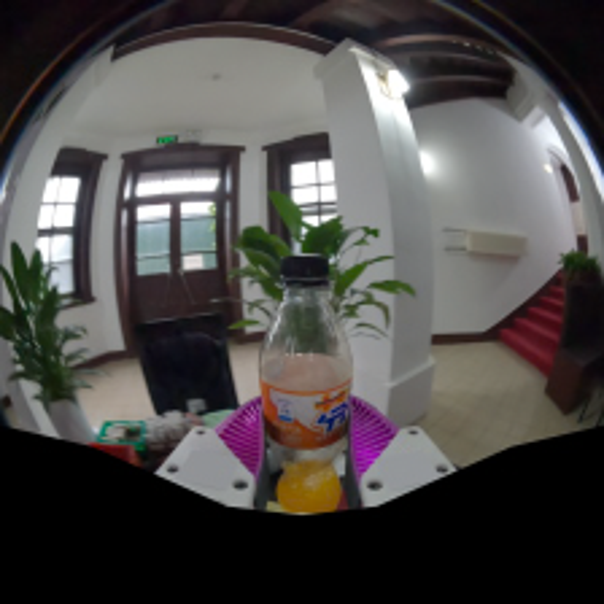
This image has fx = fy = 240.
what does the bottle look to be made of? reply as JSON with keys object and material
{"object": "bottle", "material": "clear plastic"}
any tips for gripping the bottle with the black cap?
Grip it gently around the middle and keep it upright, since thin plastic can buckle if squeezed hard.
Is the distance from the camera to the spot @ x=306, y=378 smaller than the distance from the camera to the double door @ x=179, y=230? Answer yes or no.
yes
Check whether the spot at pixel x=435, y=160 lies at a greater depth than the spot at pixel x=411, y=268. Answer yes or no.
yes
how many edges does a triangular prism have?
A triangular prism has nine edges.
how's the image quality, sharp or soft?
a bit soft, low resolution
